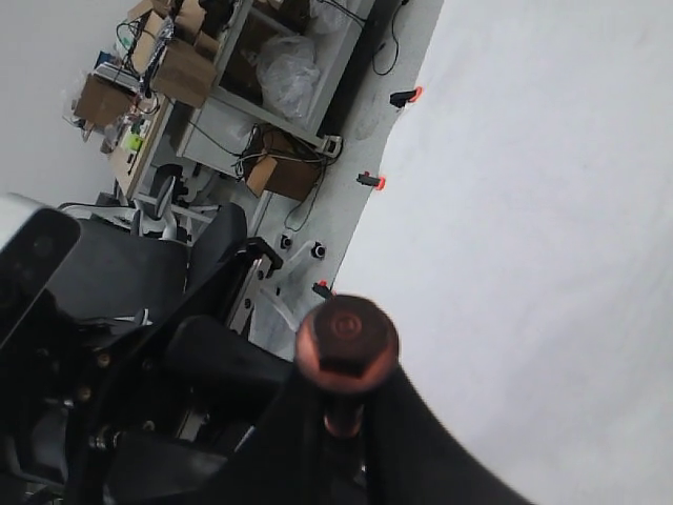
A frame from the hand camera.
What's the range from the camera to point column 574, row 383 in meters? 0.38m
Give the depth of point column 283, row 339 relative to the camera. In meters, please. 2.08m
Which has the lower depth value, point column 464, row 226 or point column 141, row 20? Point column 464, row 226
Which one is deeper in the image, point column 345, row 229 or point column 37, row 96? Point column 37, row 96
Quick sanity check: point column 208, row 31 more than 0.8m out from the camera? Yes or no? Yes
